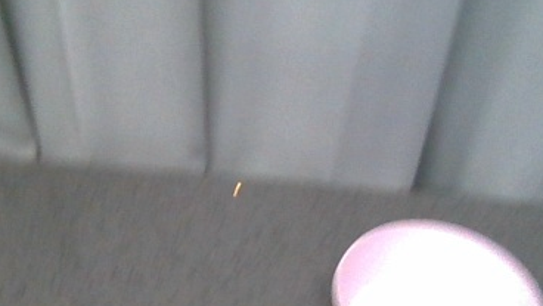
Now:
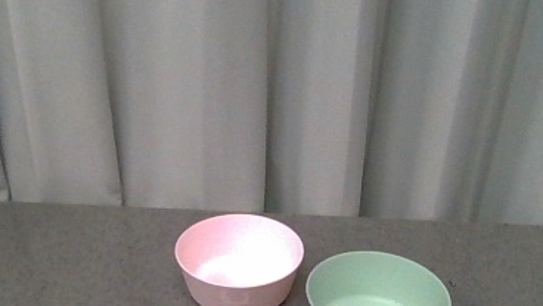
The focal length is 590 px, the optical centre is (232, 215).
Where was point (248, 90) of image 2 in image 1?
[438, 11]
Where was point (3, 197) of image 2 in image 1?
[29, 152]
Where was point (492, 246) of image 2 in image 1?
out of view
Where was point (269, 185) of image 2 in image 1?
[424, 146]
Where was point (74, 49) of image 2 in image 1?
out of view
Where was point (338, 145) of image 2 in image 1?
out of view
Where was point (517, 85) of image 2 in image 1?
out of view
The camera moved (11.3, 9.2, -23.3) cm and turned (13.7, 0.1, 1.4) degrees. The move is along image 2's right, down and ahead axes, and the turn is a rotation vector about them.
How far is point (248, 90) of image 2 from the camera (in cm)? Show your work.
Same point in image 1: (438, 11)
Lens distortion: small
With the camera's turn undone = (438, 11) rotated by (-13.7, -0.1, -1.4) degrees = (423, 155)
Disparity in x = 423 - 248 = 175 px
Pixels from centre = 423 - 232 = 191 px
Depth = (focal length * move right - pixels from centre * move ahead) / disparity = (590 * 11.3 - 191 * (-23.3)) / 175 = (6667 - (-4450.3)) / 175 = 11117.3 / 175 = 63.5 cm
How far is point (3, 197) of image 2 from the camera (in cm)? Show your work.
Same point in image 1: (29, 152)
Lens distortion: small
With the camera's turn undone = (29, 152) rotated by (-13.7, -0.1, -1.4) degrees = (27, 299)
Disparity in y = 299 - 197 = 102 px
Pixels from centre = 299 - 215 = 84 px
Depth = (focal length * move down - pixels from centre * move ahead) / disparity = (590 * 9.2 - 84 * (-23.3)) / 102 = (5428 - (-1957.2)) / 102 = 7385.2 / 102 = 72.4 cm
